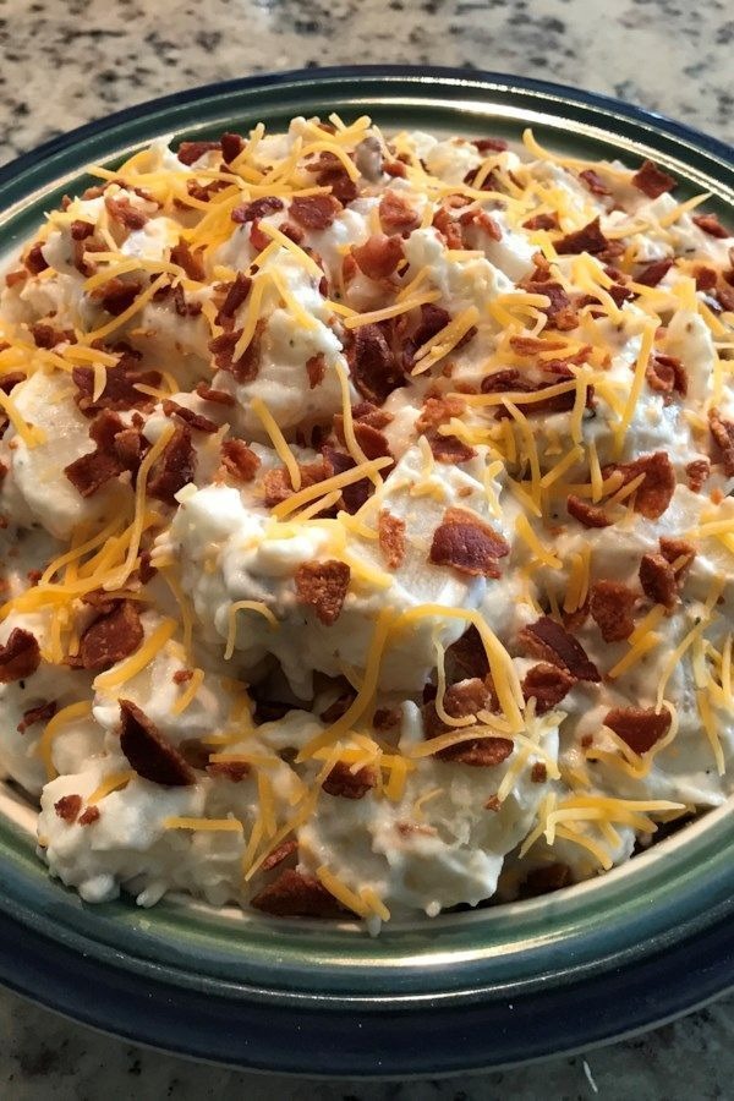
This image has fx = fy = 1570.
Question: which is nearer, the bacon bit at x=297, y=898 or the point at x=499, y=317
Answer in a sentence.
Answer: The closer one is the bacon bit at x=297, y=898.

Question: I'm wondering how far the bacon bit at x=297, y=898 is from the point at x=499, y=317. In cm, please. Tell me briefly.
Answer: Somewhere around 18.5 centimeters.

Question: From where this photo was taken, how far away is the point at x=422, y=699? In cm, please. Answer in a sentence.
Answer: That's 43.4 centimeters.

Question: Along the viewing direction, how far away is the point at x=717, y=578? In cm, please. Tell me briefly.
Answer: Roughly 45.0 centimeters.

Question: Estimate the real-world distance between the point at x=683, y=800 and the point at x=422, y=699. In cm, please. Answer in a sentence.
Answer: That's roughly 7.8 centimeters.

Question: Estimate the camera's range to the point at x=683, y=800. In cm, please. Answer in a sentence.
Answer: The depth is 43.6 centimeters.

